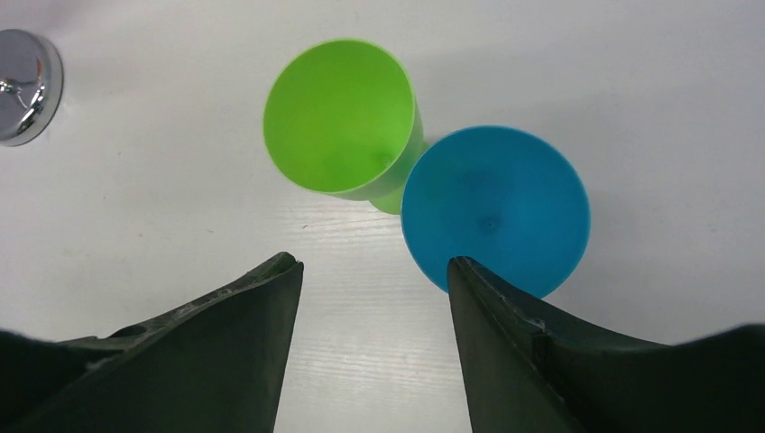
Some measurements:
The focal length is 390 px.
**Question:** Tracing a straight line with your finger from the green cup seen at (346, 146) toward the blue cup seen at (495, 207), do you move left or right?
**Answer:** Right.

**Question:** Turn the picture upside down. Is the blue cup seen at (495, 207) now to the right or left of the green cup seen at (346, 146)?
**Answer:** Left.

